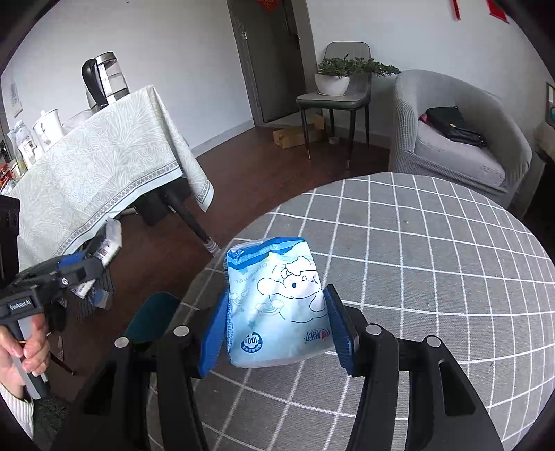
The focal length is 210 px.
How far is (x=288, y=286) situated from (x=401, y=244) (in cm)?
12.8

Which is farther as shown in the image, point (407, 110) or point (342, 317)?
point (407, 110)

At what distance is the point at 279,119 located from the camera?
223.9 cm

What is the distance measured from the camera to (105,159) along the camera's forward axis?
389 millimetres

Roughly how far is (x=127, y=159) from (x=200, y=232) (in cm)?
43.2

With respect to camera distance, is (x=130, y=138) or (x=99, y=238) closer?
(x=99, y=238)

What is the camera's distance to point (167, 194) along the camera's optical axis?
66.1 centimetres

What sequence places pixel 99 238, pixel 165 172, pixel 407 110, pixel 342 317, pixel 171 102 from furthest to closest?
1. pixel 171 102
2. pixel 407 110
3. pixel 165 172
4. pixel 99 238
5. pixel 342 317

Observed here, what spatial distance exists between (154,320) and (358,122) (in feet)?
5.544

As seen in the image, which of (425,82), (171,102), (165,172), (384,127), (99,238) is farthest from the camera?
(171,102)

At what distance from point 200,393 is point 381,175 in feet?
0.993

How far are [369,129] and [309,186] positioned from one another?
0.744m

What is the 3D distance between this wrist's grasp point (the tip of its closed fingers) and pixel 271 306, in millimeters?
25

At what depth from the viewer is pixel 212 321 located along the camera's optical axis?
3.32 inches

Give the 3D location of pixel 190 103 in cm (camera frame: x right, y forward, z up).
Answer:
(-77.1, 152.2, 116.1)

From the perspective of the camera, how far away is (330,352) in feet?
0.405

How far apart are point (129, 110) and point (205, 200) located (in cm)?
36.3

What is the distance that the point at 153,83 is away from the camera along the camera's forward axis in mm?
1178

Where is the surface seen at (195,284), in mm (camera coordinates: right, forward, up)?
(-73, 179, -45)

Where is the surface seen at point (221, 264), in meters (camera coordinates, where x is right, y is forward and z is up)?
(-0.051, 0.189, -0.028)

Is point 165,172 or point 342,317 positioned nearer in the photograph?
point 342,317

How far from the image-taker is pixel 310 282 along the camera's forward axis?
0.113 m

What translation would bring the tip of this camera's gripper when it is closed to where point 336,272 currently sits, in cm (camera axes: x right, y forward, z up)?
(4.7, 3.7, 0.5)

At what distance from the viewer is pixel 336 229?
0.655 ft

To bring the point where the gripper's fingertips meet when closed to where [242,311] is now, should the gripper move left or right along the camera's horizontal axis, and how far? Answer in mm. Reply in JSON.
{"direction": "left", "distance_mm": 19}

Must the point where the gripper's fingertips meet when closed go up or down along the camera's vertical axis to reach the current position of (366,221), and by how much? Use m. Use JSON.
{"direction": "up", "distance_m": 0.049}

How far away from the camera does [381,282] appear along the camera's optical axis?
0.152 metres
